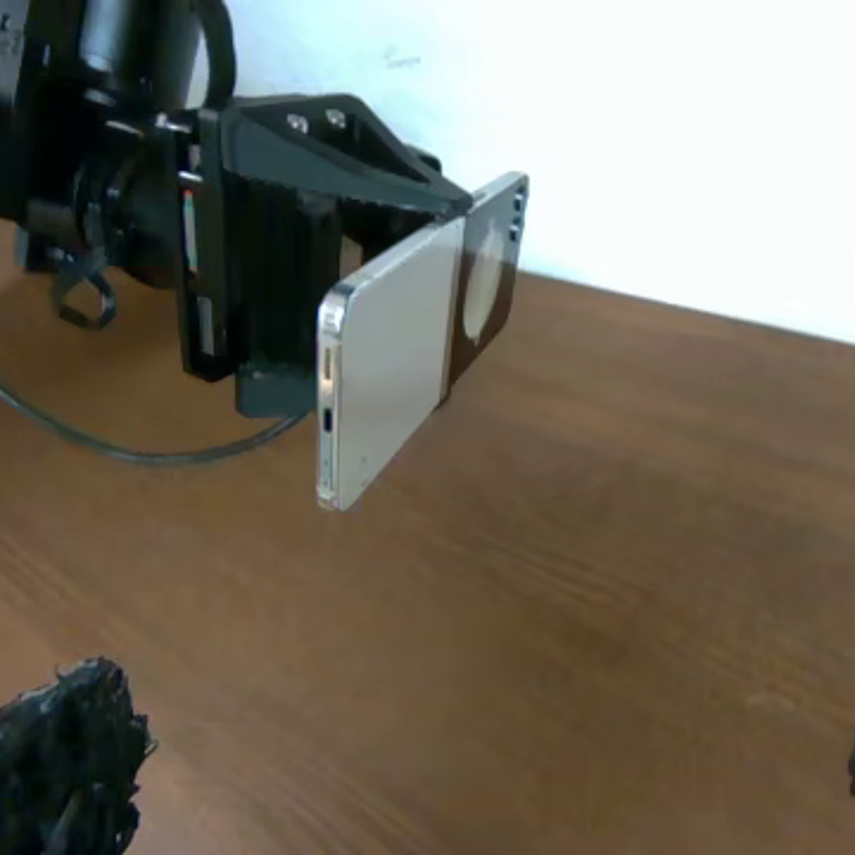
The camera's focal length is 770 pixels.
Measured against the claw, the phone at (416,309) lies left.
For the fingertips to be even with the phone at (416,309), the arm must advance 0.166 m.
